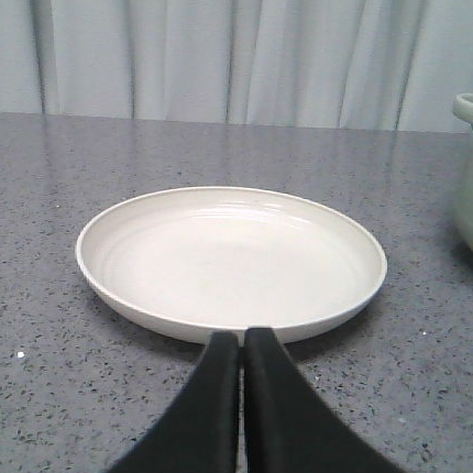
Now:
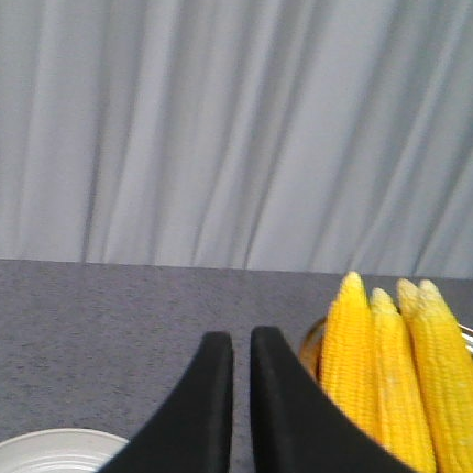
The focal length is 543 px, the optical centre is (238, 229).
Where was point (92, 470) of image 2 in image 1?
[260, 220]
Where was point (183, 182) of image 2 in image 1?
[325, 27]
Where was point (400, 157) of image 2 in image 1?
out of view
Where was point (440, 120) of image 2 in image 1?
out of view
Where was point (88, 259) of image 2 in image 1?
[232, 120]
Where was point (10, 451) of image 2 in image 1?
[177, 199]
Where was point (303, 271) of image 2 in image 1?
[463, 130]
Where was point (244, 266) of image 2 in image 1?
[395, 127]
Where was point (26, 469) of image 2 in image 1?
[194, 215]
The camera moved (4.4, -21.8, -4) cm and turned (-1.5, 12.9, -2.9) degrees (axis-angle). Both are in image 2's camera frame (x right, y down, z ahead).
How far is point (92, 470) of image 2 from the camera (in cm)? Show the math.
Match in image 1: (260, 220)
Lens distortion: small
Without the rotation = (260, 220) rotated by (1.5, -12.9, 2.9) degrees = (137, 203)
Disparity in y = 203 - 470 = -267 px
Pixels from centre = 203 - 229 = -26 px
Depth = (focal length * move down - pixels from centre * move ahead) / disparity = (543 * (-21.8) - (-26) * (-4)) / (-267) = (-11837.4 - 104) / (-267) = -11941.4 / (-267) = 44.7 cm
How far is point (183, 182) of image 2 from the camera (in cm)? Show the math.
Match in image 1: (325, 27)
Lens distortion: small
Without the rotation = (325, 27) rotated by (1.5, -12.9, 2.9) degrees = (213, 15)
Disparity in y = 15 - 182 = -167 px
Pixels from centre = 15 - 229 = -214 px
Depth = (focal length * move down - pixels from centre * move ahead) / disparity = (543 * (-21.8) - (-214) * (-4)) / (-167) = (-11837.4 - 856) / (-167) = -12693.4 / (-167) = 76.0 cm
